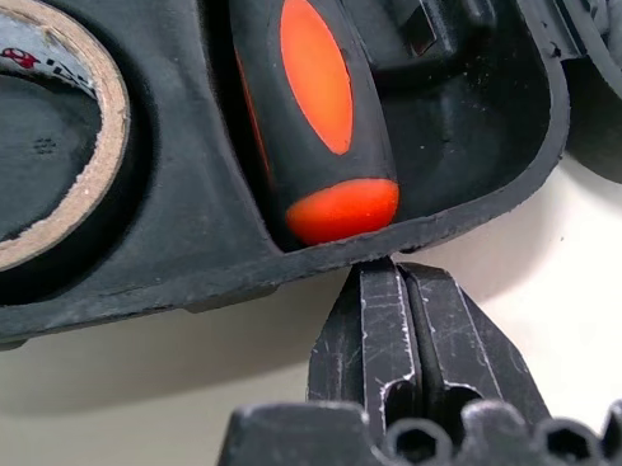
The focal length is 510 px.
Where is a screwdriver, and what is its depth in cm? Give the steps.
Pixel: (311, 93)
Endpoints: (248, 107), (370, 75)
Span in pixels = sqrt((370 - 248)^2 + (107 - 75)^2) = 126 px
True span: about 2.4 cm
Depth = focal length * true span / span in pixels = 510 * 2.4 / 126 = 9.7 cm
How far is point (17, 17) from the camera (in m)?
0.089
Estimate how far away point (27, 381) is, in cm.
9.5
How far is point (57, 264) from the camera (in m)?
0.083
